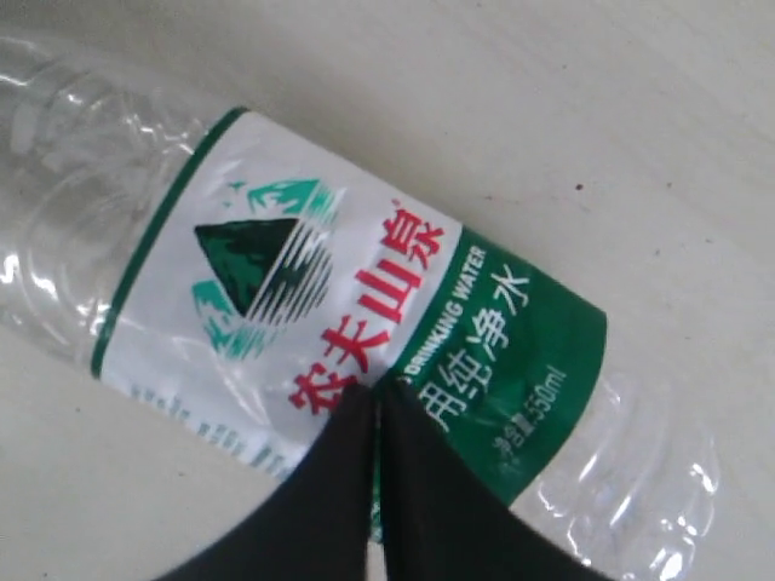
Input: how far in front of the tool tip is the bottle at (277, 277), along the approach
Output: That'd be 0.008m.
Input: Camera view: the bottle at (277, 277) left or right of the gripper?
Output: Left, no doubt.
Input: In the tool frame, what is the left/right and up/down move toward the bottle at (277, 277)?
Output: The gripper should go 0.021m to the left and 0.029m up.
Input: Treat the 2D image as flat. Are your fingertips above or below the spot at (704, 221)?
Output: In the 2D image, the fingertips are below the spot at (704, 221).
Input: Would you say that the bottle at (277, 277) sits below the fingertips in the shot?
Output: No.
